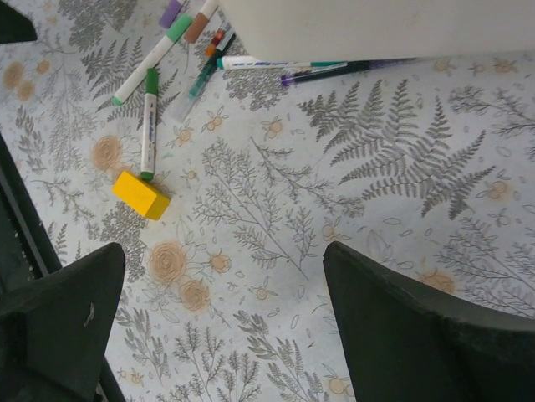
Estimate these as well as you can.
hand lateral shift for the yellow block: Left by 8.1 cm.
approach-axis distance from the jaw tips to the yellow block: 14.5 cm.
